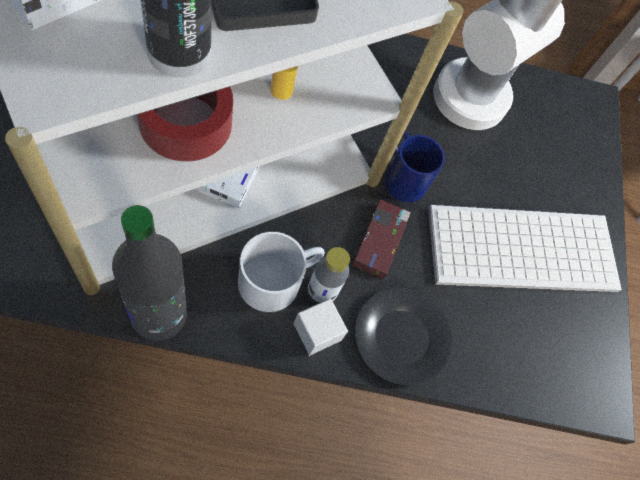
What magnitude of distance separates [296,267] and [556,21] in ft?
1.734

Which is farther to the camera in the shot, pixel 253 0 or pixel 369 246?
pixel 369 246

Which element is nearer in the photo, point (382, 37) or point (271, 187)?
point (382, 37)

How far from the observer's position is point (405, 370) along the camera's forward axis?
89.0 centimetres

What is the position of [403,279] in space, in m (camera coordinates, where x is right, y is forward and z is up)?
(0.126, 0.957, -0.060)

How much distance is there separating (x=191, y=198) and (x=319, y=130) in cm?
24.3

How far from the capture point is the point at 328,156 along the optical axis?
1.005 metres

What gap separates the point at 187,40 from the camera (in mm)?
546

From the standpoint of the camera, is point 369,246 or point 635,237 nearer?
point 369,246

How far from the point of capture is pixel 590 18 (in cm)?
255.3

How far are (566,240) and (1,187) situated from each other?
86.1 centimetres

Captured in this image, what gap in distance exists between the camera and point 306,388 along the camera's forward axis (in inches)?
69.51

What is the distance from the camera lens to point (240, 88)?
0.813 m

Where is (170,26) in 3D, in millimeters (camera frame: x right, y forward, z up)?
(-124, 528, 177)

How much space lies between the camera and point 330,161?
1002 mm

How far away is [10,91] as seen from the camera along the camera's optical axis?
55.4cm

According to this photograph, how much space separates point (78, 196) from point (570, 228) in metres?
0.743
